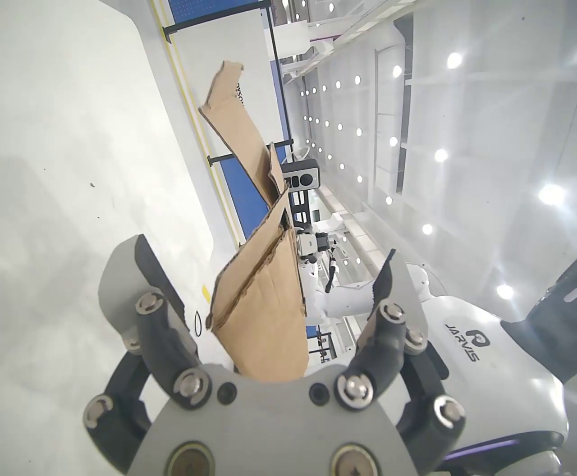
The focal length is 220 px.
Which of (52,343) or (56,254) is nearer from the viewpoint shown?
(52,343)

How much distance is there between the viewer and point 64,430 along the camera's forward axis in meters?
0.17

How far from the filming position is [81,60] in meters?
0.27

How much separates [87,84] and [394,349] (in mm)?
444

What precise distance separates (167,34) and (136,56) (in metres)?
2.60

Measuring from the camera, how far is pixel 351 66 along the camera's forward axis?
245.14 inches

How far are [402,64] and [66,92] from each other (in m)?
6.71

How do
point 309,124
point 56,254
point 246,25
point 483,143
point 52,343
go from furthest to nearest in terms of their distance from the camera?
point 309,124, point 483,143, point 246,25, point 56,254, point 52,343

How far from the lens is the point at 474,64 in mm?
3301

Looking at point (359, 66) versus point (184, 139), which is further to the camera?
point (359, 66)

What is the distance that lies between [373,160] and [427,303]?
275.30 inches

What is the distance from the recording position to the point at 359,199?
746.1cm

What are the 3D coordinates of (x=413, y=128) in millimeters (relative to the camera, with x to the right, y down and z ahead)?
(3251, -2671, 4913)

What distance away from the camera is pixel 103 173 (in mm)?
288

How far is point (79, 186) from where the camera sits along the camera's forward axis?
0.806 ft

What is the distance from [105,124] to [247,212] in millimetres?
3033

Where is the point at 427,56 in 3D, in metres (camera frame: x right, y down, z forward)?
(3.107, -3.793, 4.066)

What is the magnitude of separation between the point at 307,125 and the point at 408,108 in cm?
419.7

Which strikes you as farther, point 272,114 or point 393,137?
point 393,137

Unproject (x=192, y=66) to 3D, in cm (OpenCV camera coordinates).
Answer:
(-92.7, -195.0, 229.5)

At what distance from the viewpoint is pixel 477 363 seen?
0.30 m

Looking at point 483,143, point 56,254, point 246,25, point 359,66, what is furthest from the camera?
point 359,66

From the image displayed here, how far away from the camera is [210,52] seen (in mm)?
2234
